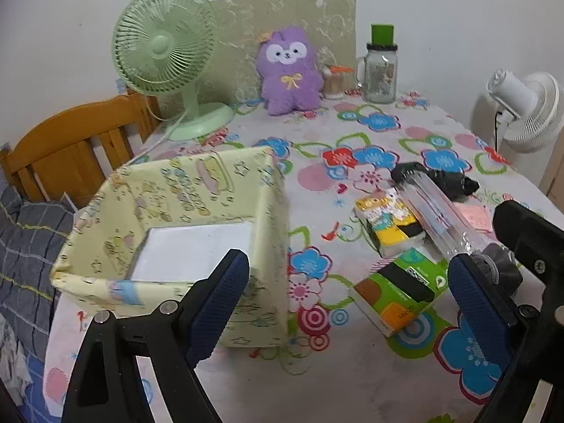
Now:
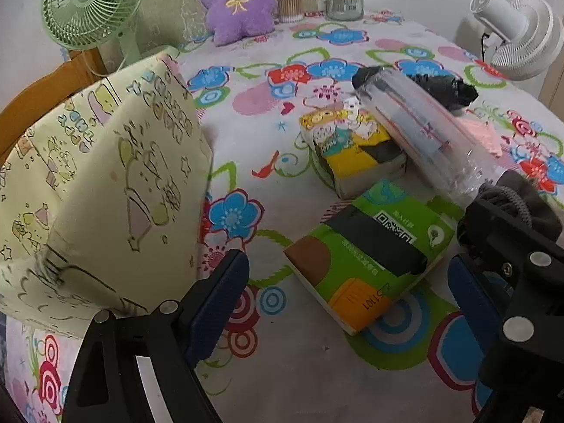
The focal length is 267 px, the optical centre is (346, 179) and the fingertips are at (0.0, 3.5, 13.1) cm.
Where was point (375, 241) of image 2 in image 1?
[405, 283]
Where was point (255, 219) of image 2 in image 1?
[327, 267]
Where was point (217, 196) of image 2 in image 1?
[296, 250]
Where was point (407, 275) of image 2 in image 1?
[423, 302]
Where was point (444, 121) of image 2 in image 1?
[451, 212]
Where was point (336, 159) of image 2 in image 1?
[382, 233]
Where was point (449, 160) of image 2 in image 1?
[452, 237]
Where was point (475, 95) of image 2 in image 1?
[477, 187]
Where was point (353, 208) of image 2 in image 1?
[393, 264]
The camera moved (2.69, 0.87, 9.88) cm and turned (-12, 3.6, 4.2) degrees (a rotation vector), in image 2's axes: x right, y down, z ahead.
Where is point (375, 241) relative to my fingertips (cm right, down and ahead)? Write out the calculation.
In image 1: (405, 283)
Lens distortion: too large to triangulate
Depth ≈ 12.4 cm
Right of the camera = (x - centre x) · depth / focal length = (375 - 346) · 12.4 / 267 = 1.3 cm
Down from the camera = (y - centre y) · depth / focal length = (241 - 179) · 12.4 / 267 = 2.9 cm
Offset = (right, down, depth) - fingertips = (1.3, 2.9, 12.4) - (0.0, 3.5, 13.1) = (1.3, -0.6, -0.7) cm
Between the fingers? yes
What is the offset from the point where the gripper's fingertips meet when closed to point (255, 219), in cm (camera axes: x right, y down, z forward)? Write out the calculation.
In image 1: (327, 267)
Lens distortion: small
Corrected for the turn = (327, 267) rotated by (12, -3.6, -4.2) degrees = (316, 210)
Shift in x = 316 - 255 = 61 px
Pixels from centre = 316 - 346 = -30 px
Depth = (focal length · move right - pixels from centre · move ahead) / shift = (267 · 2.69 - (-30) · 9.88) / 61 = (718.23 - (-296.4)) / 61 = 1014.63 / 61 = 16.6 cm
Right of the camera ≈ -5.9 cm
Down from the camera ≈ 2.6 cm
Offset = (right, down, depth) - fingertips = (-5.9, 2.6, 16.6) - (0.0, 3.5, 13.1) = (-5.9, -0.9, 3.5) cm
Between the fingers? no
